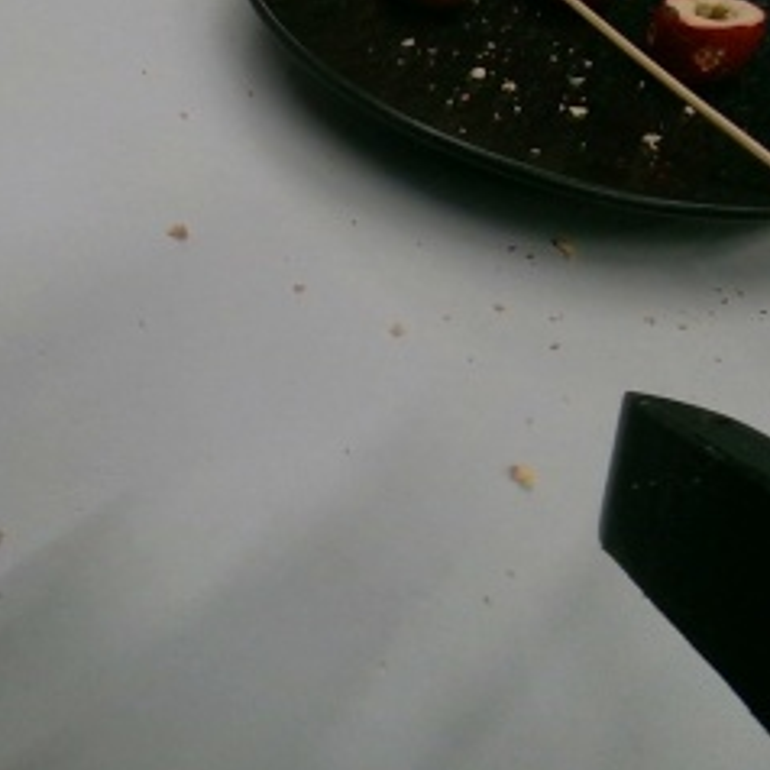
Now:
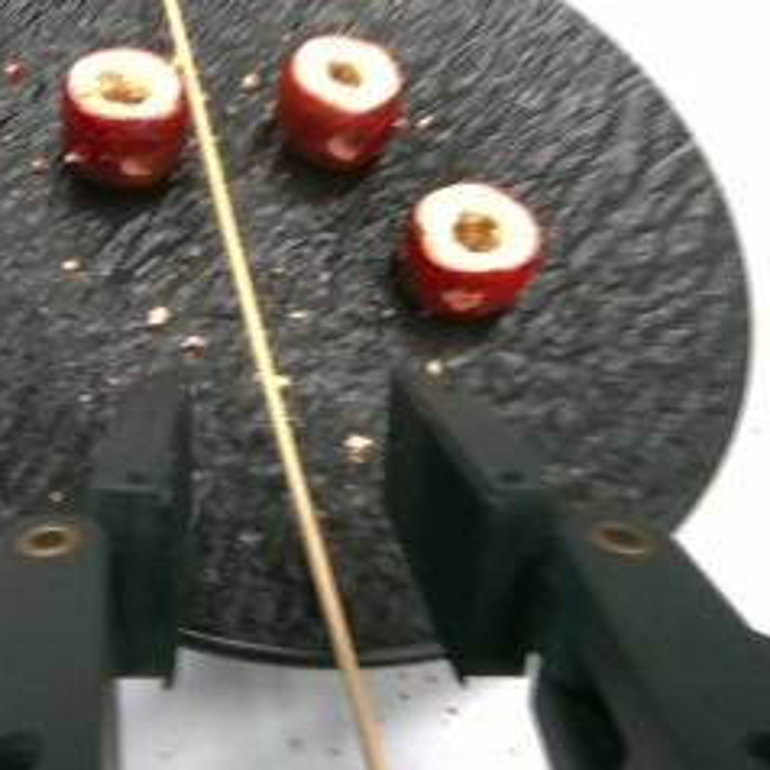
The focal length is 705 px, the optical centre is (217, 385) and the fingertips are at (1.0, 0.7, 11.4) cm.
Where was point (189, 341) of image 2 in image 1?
[504, 85]
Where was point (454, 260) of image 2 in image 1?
[703, 21]
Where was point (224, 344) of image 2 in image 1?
[531, 89]
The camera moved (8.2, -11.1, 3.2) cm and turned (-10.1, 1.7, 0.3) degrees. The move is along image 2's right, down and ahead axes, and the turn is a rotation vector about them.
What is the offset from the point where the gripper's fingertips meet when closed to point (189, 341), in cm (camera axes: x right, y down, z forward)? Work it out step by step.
Same point in image 1: (504, 85)
Lens distortion: small
With the camera's turn undone = (504, 85) rotated by (10.1, -1.7, -0.3) degrees = (505, -72)
Shift in y = -72 - 341 = -413 px
Pixels from centre = -72 - 385 = -457 px
Depth = (focal length · move down - pixels from centre · move ahead) / shift = (705 · (-11.1) - (-457) · 3.2) / (-413) = (-7825.5 - (-1462.4)) / (-413) = -6363.1 / (-413) = 15.4 cm
Right of the camera = (x - centre x) · depth / focal length = (189 - 217) · 15.4 / 705 = -0.6 cm
Down from the camera = (y - centre y) · depth / focal length = (341 - 385) · 15.4 / 705 = -1.0 cm
From the fingertips = (right, down, depth) - fingertips = (-0.6, -1.0, 15.4) - (1.0, 0.7, 11.4) = (-1.6, -1.7, 4.0) cm
Between the fingers? no
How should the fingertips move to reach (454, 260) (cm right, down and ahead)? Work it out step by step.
Same point in image 1: (703, 21)
Lens distortion: small
With the camera's turn undone = (703, 21) rotated by (10.1, -1.7, -0.3) degrees = (725, -147)
Shift in y = -147 - 260 = -407 px
Pixels from centre = -147 - 385 = -532 px
Depth = (focal length · move down - pixels from centre · move ahead) / shift = (705 · (-11.1) - (-532) · 3.2) / (-407) = (-7825.5 - (-1702.4)) / (-407) = -6123.1 / (-407) = 15.0 cm
Right of the camera = (x - centre x) · depth / focal length = (454 - 217) · 15.0 / 705 = 5.0 cm
Down from the camera = (y - centre y) · depth / focal length = (260 - 385) · 15.0 / 705 = -2.7 cm
From the fingertips = (right, down, depth) - fingertips = (5.0, -2.7, 15.0) - (1.0, 0.7, 11.4) = (4.0, -3.4, 3.6) cm
Between the fingers? no
